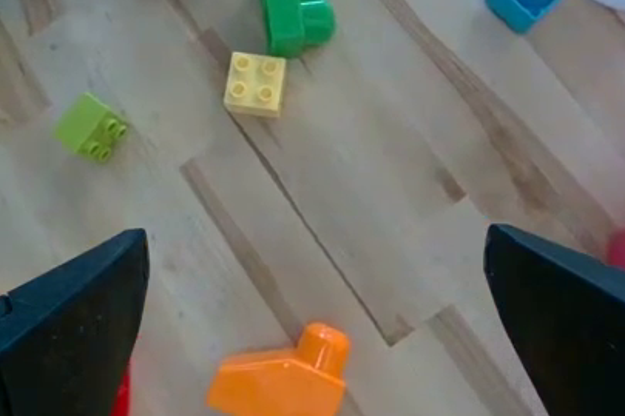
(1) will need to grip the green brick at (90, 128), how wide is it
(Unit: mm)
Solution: I'd put it at 32 mm.
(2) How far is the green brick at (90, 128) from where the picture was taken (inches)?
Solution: 11.0 in from the camera.
